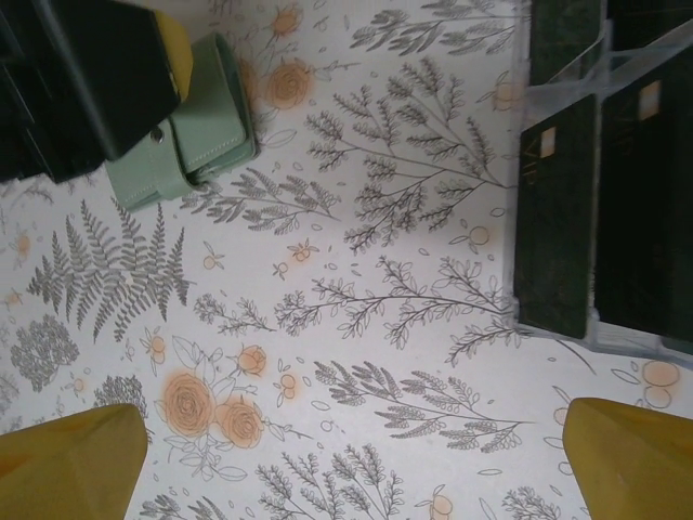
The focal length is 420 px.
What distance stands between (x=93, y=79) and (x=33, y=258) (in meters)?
0.24

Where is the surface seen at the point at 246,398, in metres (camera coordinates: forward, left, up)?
(0.248, 0.061, -0.081)

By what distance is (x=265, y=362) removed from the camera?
0.24 m

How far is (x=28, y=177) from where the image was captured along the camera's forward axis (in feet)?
0.54

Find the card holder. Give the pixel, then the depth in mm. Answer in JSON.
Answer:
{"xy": [200, 131], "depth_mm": 241}

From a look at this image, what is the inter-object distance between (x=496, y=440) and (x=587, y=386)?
0.157 ft

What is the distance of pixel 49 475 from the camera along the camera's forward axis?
0.07 m

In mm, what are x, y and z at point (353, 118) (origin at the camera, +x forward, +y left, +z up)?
(228, -2, 76)

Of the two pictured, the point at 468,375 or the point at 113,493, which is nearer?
the point at 113,493

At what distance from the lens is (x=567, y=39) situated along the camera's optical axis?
6.56 inches

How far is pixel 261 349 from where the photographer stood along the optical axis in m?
0.24

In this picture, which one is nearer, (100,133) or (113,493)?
(113,493)

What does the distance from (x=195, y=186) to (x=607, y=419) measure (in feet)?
0.78

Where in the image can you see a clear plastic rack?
[599,65]

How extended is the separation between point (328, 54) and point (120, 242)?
0.609ft

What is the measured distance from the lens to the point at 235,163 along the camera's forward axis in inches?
9.72

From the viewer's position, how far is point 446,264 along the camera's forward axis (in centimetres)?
20.8

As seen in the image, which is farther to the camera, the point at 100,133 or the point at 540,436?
the point at 540,436

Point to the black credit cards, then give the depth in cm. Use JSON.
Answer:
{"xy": [557, 184], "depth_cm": 16.1}

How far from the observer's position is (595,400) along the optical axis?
8.5cm
